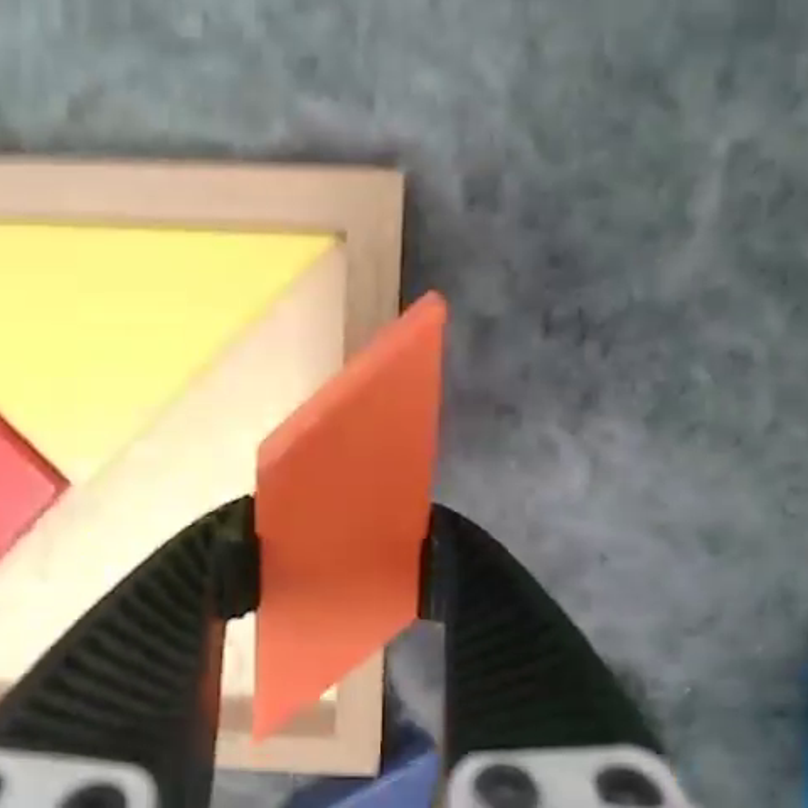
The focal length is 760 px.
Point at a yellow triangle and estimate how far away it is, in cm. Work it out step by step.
Location: (78, 312)
Opposite edges: (63, 473), (71, 222)
Apparent span = √((71 - 63)² + (473 - 222)²) = 251 px
Physical span ≈ 4.8 cm
Distance = focal length × physical span / apparent span = 760 × 4.8 / 251 = 14.5 cm
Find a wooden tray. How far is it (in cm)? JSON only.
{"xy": [374, 221], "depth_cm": 13.3}
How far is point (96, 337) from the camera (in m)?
0.14
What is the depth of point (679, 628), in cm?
15.6
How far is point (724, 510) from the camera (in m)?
0.15
